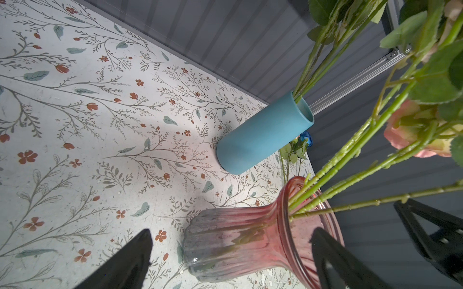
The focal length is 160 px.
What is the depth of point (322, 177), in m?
0.17
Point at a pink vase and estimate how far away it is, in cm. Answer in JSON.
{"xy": [237, 241], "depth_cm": 19.8}
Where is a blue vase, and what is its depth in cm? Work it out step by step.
Pixel: (264, 134)
Edge pixels: (220, 164), (306, 104)
Apparent size = √((306 - 220)² + (164 - 104)²) = 105 px
Physical size ≈ 22.1 cm
Distance from the camera = focal length × physical size / apparent size = 160 × 22.1 / 105 = 33.7 cm
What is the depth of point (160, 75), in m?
0.40
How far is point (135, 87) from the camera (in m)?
0.34
